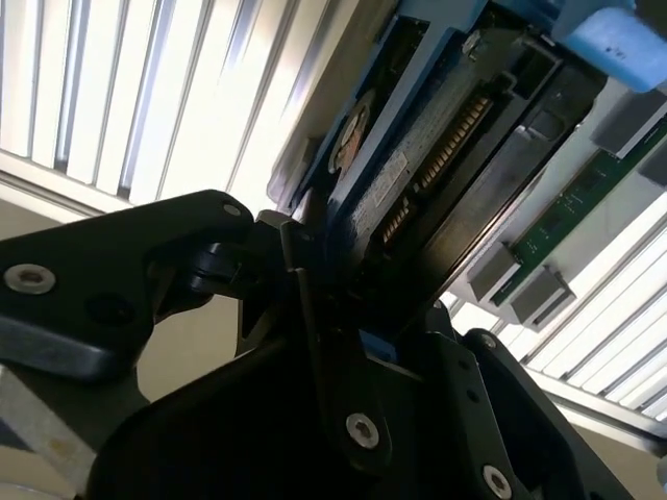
### Distance of the disk at (417, 156) from the lens?
Somewhere near 10 cm.

### What's the length of the vector from the disk at (417, 156) to the point at (56, 131)?
Roughly 24 cm in a straight line.

### quick check: the point at (278, 45) or the point at (357, 173) closer to cam?
The closer one is the point at (357, 173).

### What's the range from the camera to the point at (636, 327)?
About 30 cm.

### How far back from the lens is the point at (187, 131)?
It's 24 cm away.

### Where along the depth axis is the point at (491, 345), counting from the camera?
It's about 12 cm away.

### What's the camera's distance to the point at (56, 131)?
I'd say 25 cm.

### I want to know how far the point at (543, 470) is from the camera.
I'd estimate 9 cm.

